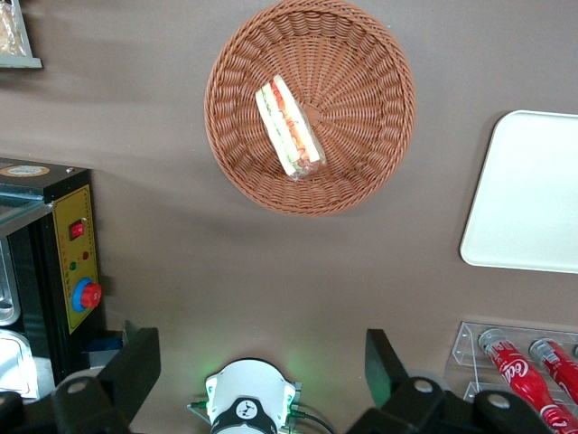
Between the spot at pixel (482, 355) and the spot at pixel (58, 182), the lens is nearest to the spot at pixel (58, 182).
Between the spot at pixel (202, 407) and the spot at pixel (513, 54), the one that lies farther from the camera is the spot at pixel (202, 407).
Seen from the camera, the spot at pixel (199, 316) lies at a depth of 68.4 cm.
